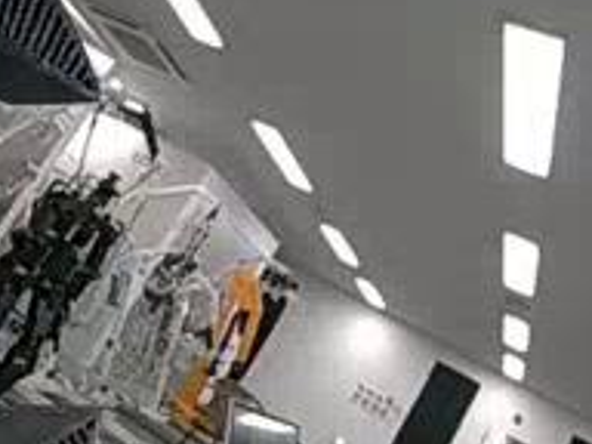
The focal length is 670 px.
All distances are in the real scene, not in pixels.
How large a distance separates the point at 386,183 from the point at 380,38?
1979mm

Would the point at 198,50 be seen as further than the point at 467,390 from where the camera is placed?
No

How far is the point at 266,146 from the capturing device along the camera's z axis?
6.08 meters

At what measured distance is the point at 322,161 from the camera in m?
5.85

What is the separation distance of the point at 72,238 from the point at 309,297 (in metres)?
5.54

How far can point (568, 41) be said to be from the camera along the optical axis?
278.1cm

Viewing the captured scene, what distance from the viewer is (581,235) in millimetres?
4324

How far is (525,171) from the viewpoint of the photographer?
13.004 feet

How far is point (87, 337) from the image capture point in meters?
5.24

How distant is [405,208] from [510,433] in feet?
14.02

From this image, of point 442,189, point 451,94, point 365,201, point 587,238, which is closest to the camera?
point 451,94

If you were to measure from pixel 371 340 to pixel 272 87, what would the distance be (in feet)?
14.67

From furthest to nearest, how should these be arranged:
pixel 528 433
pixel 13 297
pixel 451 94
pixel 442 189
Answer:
pixel 528 433 > pixel 442 189 > pixel 451 94 > pixel 13 297

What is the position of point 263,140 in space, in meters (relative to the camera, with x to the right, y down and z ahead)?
(-0.275, -0.711, 5.934)

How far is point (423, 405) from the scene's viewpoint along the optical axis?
8.41 m

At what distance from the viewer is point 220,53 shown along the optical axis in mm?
5025

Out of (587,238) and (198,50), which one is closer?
(587,238)

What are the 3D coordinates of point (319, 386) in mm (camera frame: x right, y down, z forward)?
(298, 2084, 8363)

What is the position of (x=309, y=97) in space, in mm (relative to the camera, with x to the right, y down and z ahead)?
(104, -881, 4785)

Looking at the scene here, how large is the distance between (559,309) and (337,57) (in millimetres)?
3235

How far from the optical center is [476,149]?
4.09 meters

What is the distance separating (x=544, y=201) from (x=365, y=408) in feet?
16.07

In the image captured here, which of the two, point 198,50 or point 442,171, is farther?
point 198,50
